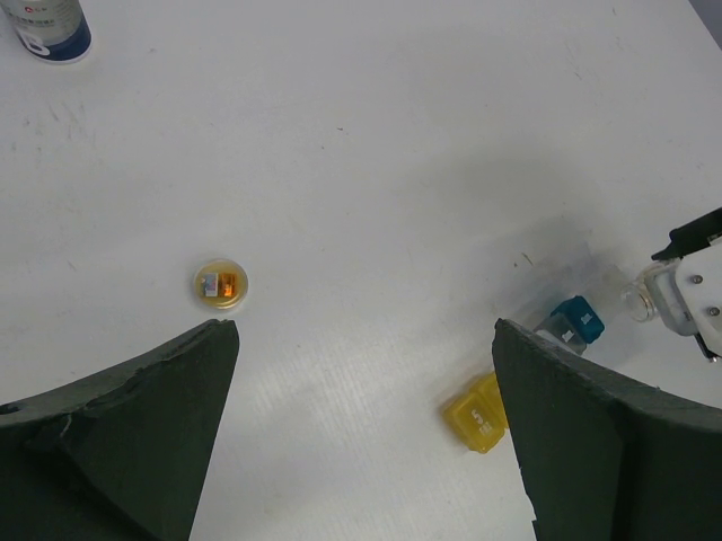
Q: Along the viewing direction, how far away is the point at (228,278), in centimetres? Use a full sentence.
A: In this image, the depth of the point at (228,278) is roughly 32.6cm.
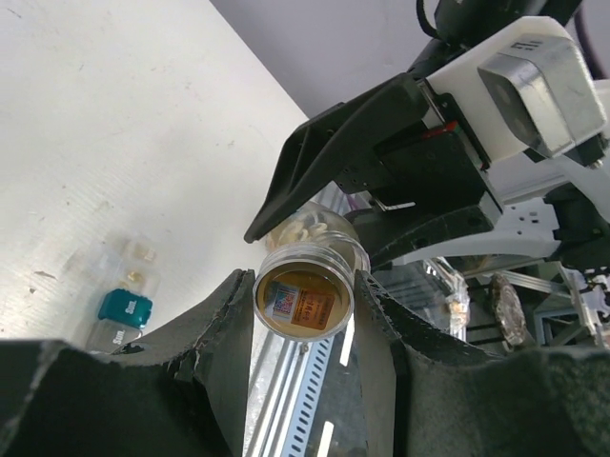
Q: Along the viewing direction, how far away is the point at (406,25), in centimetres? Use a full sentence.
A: In this image, the depth of the point at (406,25) is roughly 59.3cm.
